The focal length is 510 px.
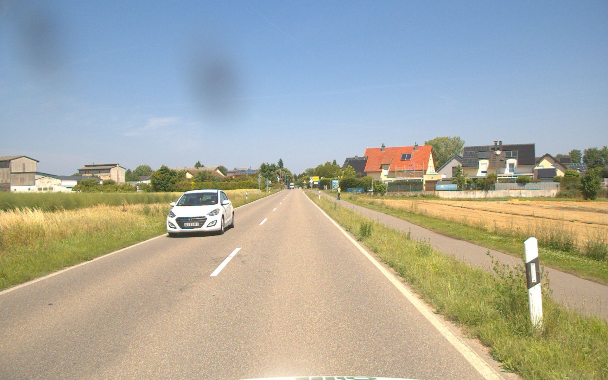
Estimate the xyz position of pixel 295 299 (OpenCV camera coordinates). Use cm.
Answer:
(-18, 146, 698)

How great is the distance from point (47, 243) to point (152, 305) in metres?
8.59

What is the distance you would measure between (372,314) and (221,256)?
225 inches

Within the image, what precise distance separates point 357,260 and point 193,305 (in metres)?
4.72

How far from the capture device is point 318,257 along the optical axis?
11051mm

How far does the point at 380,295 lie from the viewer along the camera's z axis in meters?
7.23

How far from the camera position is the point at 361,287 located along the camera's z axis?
780cm

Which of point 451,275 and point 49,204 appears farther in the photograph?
point 49,204

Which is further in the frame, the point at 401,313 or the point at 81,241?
the point at 81,241

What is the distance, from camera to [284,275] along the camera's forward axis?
8.81 m

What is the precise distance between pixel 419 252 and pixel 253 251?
3.81 meters

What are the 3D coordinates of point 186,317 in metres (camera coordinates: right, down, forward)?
(-1.44, 1.46, 6.02)

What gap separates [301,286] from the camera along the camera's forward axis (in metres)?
7.91

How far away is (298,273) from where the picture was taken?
9.08 metres

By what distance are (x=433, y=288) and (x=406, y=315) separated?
125 centimetres

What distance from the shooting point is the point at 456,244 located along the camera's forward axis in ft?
57.2

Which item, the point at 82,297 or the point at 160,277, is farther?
the point at 160,277

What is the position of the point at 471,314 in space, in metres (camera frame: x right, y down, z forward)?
(1.82, 1.37, 5.74)

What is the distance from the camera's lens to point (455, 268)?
9.52m

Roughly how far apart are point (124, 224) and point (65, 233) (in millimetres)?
3931

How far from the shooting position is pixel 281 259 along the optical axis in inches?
425

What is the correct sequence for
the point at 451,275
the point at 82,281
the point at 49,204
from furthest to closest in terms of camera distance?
the point at 49,204 > the point at 82,281 > the point at 451,275

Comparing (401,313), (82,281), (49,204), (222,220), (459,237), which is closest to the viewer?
(401,313)
